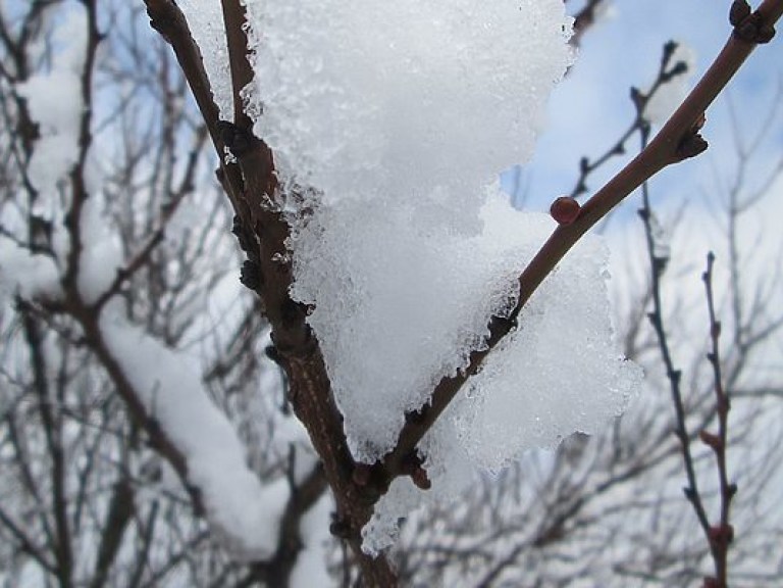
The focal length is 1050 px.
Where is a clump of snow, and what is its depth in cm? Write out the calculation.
Location: (513, 376)
Opposite edges: (366, 547), (598, 238)
Size in the image = sqrt((598 - 366)**2 + (547 - 238)**2) = 386 px
Real size ~ 10.0 cm
Depth = focal length * real size / size in the image = 1050 * 10.0 / 386 = 27.2 cm
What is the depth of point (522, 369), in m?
0.270
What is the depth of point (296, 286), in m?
0.255
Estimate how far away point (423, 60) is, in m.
0.246
